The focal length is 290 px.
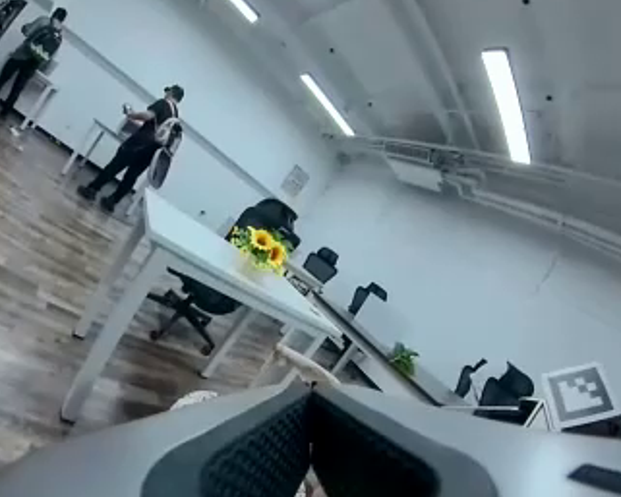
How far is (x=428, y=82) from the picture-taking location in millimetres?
2947

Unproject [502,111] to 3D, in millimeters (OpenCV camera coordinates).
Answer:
(1567, -1114, 2011)

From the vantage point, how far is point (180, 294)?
2271 mm

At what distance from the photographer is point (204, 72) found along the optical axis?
4.038m

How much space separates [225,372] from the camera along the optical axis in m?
1.814

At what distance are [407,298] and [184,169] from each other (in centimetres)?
394.4

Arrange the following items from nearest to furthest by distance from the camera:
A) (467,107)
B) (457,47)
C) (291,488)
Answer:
(291,488) < (457,47) < (467,107)

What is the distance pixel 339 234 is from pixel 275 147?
1.982 m

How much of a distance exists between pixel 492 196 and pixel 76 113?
5812 millimetres

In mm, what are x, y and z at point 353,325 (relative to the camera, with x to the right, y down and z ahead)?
(267, 487, 1799)

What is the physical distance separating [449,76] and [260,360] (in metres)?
3.438

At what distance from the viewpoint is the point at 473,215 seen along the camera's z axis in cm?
379.1

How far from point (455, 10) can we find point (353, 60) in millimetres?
1730

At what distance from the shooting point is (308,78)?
3581 mm

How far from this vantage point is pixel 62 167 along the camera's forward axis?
2.912m

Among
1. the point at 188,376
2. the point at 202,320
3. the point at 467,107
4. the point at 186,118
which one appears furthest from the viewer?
the point at 186,118

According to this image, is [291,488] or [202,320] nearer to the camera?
[291,488]

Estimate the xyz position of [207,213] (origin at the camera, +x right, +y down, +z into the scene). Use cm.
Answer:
(-179.9, -60.7, 495.2)

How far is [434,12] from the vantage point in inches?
92.34

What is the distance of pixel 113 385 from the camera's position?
105.9cm

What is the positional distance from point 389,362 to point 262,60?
492.6cm

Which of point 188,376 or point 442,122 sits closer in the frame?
point 188,376
